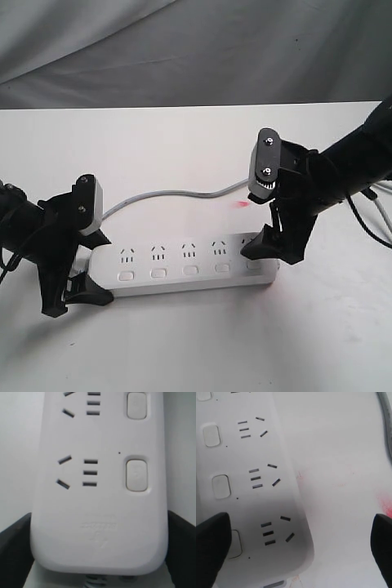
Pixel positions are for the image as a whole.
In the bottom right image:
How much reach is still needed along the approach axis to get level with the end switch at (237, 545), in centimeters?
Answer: 1.0 cm
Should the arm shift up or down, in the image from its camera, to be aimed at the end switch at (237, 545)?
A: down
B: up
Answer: A
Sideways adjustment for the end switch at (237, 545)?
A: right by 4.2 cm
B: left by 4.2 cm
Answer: B
